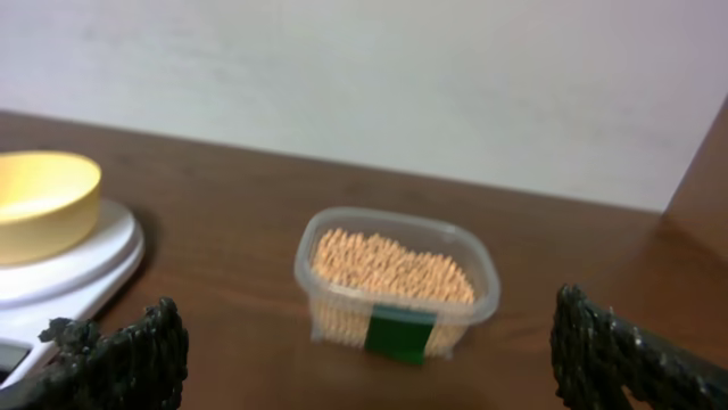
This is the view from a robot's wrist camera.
[request] If you had to point to where the bowl near column 49, row 180 isn't, would you point left or right of centre?
[reply] right
[request] To reach the bowl near column 49, row 180 from the image centre, should the gripper move away from or towards the image's right edge?
[reply] away from
